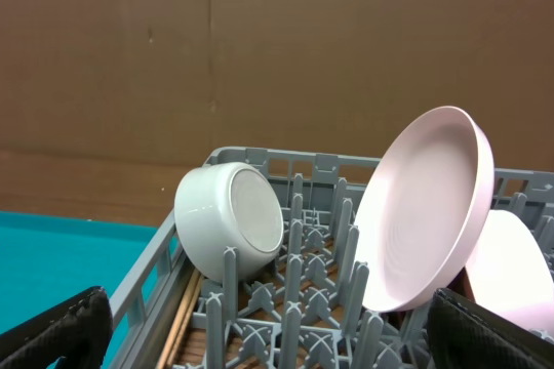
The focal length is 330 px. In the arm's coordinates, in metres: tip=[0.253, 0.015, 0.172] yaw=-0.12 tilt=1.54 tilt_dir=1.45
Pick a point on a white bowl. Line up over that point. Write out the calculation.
White bowl: at (228, 211)
Where the gripper would land: below the image
Error right in the image ≈ -0.030 m
Error up in the image ≈ 0.163 m
Image right, in the arm's axes = (cos(yaw), sin(yaw)) = (cos(-0.12), sin(-0.12)) = (0.993, -0.120)
Image up, in the arm's axes = (-sin(yaw), cos(yaw)) = (0.120, 0.993)
Move = error right * image right + error up * image up = -0.030 * (0.993, -0.120) + 0.163 * (0.120, 0.993) = (-0.010, 0.165) m
Target = tip + move = (0.253, 0.015) + (-0.010, 0.165) = (0.243, 0.180) m
Distance to move = sqrt((-0.010)^2 + 0.165^2) = 0.165 m
Lined up to begin with (within 0.02 m)? 0.165 >= 0.02, so no
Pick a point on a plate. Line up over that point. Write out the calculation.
Plate: at (427, 198)
Where the gripper would land: below the image
Error right in the image ≈ 0.140 m
Error up in the image ≈ 0.184 m
Image right, in the arm's axes = (cos(yaw), sin(yaw)) = (cos(-0.12), sin(-0.12)) = (0.993, -0.120)
Image up, in the arm's axes = (-sin(yaw), cos(yaw)) = (0.120, 0.993)
Move = error right * image right + error up * image up = 0.140 * (0.993, -0.120) + 0.184 * (0.120, 0.993) = (0.161, 0.166) m
Target = tip + move = (0.253, 0.015) + (0.161, 0.166) = (0.414, 0.181) m
Distance to move = sqrt(0.161^2 + 0.166^2) = 0.231 m
Lined up to begin with (within 0.02 m)? 0.231 >= 0.02, so no
